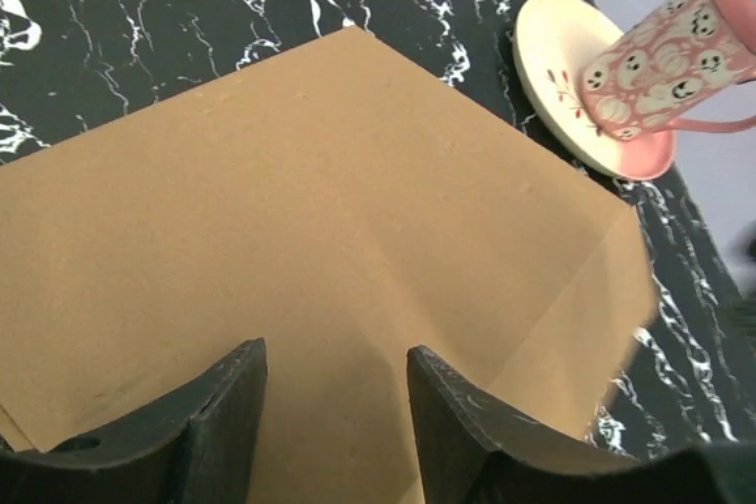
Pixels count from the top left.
Question: From the camera's view, to sweep the pink mug near (691, 50) away from the gripper, do you sweep to the left?
Answer: no

Question: If the gripper moves left in the camera's view, relative to the pink mug near (691, 50) is it heading toward it or away from it?
Answer: away from it

